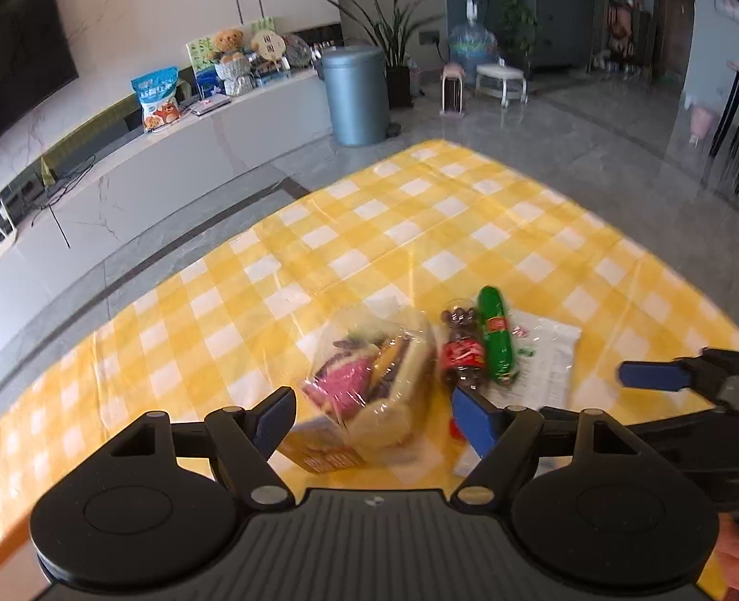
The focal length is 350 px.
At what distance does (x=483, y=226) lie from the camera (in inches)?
12.87

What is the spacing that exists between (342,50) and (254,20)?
0.443m

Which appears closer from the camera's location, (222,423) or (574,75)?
(222,423)

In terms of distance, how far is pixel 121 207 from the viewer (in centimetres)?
102.1

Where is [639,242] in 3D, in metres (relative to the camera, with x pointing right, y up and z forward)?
(0.832, 0.186, 0.845)

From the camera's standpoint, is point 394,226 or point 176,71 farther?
point 176,71

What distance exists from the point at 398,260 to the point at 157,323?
0.234m

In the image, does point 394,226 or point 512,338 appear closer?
point 512,338

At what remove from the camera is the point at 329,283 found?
297mm

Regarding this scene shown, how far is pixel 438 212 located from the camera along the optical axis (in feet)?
1.134

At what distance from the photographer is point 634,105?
68.53 inches

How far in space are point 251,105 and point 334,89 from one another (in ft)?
1.047

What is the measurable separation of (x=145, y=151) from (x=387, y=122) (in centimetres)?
94.7

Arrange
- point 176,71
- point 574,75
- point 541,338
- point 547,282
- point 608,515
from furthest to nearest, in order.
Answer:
point 574,75 → point 176,71 → point 547,282 → point 541,338 → point 608,515

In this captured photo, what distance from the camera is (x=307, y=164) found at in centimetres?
126.7

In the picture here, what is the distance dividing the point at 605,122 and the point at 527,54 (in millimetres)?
715

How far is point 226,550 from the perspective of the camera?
45 mm

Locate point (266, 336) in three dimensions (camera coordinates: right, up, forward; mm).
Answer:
(-81, -28, 269)

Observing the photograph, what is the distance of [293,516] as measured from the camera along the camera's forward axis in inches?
2.14

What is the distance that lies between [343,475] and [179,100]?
1.517 m

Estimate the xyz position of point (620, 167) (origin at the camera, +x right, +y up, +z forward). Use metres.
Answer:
(1.056, 0.569, 1.132)

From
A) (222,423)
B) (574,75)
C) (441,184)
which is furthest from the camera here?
(574,75)

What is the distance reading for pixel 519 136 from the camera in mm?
1302
